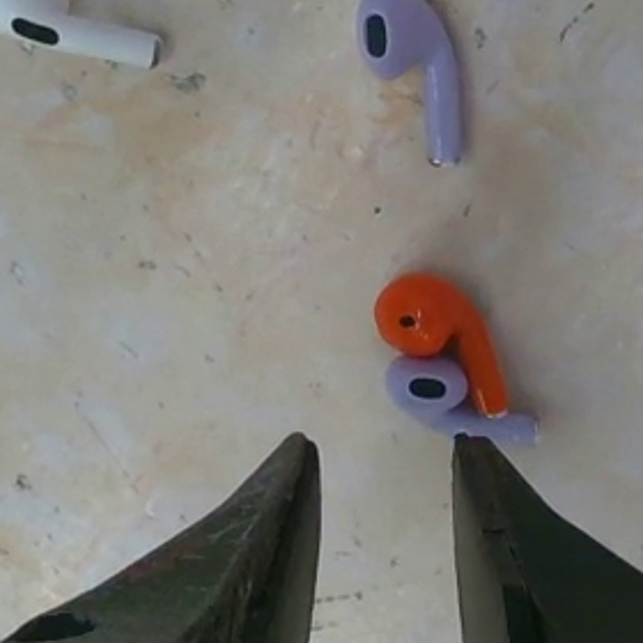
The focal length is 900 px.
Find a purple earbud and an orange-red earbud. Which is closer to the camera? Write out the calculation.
Purple earbud: pixel (400, 31), depth ~ 14.3 cm
Orange-red earbud: pixel (421, 313), depth ~ 16.4 cm
Depths: 14.3 < 16.4
Closer: purple earbud
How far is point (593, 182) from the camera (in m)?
0.161
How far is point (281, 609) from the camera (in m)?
0.098
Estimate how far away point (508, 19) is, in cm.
15.2
